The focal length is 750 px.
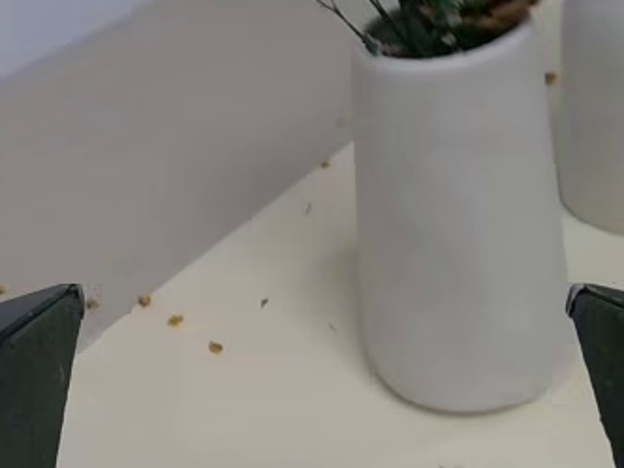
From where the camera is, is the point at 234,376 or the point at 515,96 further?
the point at 234,376

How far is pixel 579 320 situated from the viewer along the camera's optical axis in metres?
0.101

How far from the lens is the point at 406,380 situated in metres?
0.278

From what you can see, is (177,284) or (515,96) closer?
(515,96)

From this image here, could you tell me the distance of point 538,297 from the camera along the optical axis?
10.18 inches

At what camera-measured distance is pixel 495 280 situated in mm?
245

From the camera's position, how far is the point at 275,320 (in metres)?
0.339

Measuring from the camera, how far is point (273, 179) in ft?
1.431

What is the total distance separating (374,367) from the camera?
29.7 centimetres

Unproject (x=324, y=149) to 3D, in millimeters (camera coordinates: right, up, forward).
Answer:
(6, 51, 453)

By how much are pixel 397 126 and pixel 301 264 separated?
0.153 metres

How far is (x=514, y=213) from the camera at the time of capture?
0.775ft

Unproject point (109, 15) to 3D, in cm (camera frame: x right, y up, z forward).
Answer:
(-19.9, 21.4, 71.9)

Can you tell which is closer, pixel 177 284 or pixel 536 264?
pixel 536 264

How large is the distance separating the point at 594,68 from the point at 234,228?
7.59 inches

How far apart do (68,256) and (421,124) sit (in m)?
0.256

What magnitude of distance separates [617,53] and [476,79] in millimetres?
120

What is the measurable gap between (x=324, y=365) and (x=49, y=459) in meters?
0.230

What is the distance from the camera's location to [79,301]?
9.9 cm

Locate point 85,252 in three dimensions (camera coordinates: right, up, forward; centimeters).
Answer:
(-12.8, -1.1, 40.9)

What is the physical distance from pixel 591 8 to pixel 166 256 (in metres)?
0.231
